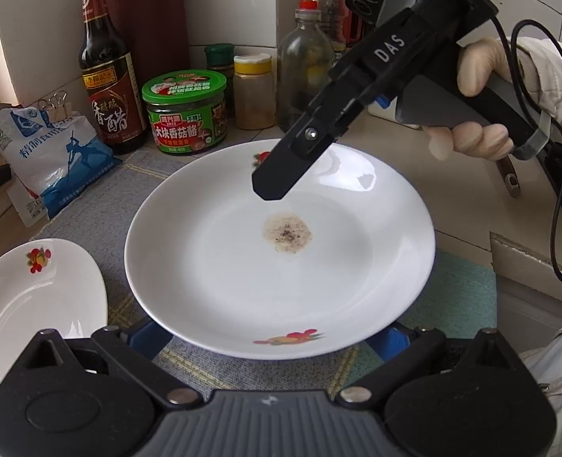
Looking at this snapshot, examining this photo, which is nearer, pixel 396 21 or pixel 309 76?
pixel 396 21

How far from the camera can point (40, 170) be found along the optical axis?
0.235m

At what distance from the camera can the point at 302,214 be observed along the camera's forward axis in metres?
0.190

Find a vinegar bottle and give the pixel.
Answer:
(108,72)

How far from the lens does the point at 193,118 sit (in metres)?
0.294

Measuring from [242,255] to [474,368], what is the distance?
13.1cm

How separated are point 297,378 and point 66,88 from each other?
0.438m

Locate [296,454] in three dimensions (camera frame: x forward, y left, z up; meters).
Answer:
(0.042, -0.003, -0.041)

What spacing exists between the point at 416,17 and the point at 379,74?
45 mm

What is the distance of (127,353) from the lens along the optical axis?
7.3cm

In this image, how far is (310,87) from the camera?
0.312 metres

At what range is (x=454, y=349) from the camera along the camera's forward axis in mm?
79

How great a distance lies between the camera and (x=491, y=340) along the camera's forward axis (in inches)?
2.89

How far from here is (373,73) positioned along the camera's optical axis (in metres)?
0.092

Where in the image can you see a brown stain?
(288, 233)

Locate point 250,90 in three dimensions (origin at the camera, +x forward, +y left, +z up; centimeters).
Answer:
(33.3, 3.6, 17.0)

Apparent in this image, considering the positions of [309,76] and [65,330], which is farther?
[309,76]

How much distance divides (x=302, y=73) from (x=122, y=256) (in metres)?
0.264

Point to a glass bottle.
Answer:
(304, 64)
